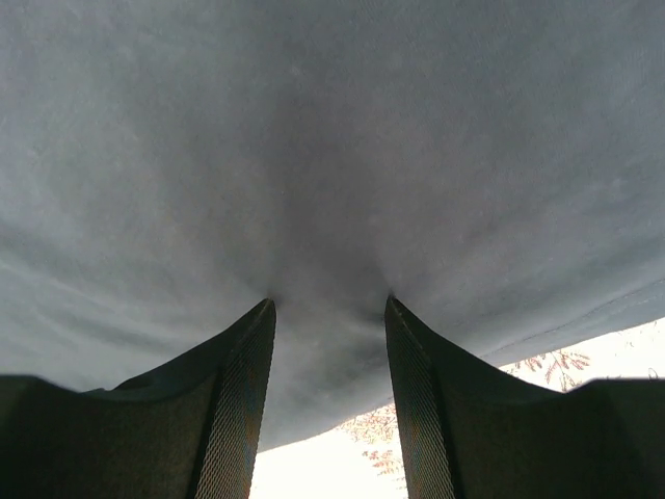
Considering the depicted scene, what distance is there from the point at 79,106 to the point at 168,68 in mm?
29

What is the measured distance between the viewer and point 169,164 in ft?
0.38

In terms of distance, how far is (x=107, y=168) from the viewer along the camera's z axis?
12.0 cm

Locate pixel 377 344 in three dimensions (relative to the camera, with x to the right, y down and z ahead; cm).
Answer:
(1.8, 3.7, 16.6)

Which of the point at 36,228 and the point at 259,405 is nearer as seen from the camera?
the point at 259,405

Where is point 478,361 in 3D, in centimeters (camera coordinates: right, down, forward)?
(3.2, 2.3, 8.9)

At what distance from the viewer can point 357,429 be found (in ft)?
0.73

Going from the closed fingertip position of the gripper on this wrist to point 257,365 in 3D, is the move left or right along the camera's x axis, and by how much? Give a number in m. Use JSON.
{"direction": "left", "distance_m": 0.019}

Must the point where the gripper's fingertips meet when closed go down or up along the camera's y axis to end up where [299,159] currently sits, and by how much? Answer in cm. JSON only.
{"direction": "up", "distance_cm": 4.5}

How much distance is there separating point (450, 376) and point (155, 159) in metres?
0.10

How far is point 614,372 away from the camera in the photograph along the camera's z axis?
16.7cm

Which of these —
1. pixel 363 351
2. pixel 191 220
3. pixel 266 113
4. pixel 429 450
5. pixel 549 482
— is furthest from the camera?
pixel 363 351

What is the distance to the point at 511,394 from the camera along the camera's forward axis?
0.215 ft

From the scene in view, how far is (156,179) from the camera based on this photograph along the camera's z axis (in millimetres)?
121

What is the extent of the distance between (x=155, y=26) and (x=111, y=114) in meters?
0.03

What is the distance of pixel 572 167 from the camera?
0.11m

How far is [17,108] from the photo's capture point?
109 mm

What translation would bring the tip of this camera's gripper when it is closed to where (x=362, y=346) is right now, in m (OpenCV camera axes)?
(0.013, 0.019, 0.019)

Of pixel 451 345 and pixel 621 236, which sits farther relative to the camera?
pixel 621 236

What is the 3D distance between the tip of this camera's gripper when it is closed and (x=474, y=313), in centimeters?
5.3

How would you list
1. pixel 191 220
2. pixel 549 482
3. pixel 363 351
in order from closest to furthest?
pixel 549 482, pixel 191 220, pixel 363 351

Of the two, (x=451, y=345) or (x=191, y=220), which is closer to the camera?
(x=451, y=345)

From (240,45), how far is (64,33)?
4.2 cm

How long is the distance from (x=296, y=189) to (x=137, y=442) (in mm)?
82

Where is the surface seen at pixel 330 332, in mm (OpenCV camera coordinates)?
(-1, 31, 163)

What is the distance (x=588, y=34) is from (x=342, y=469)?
0.838 ft

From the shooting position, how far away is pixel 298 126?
0.11 m
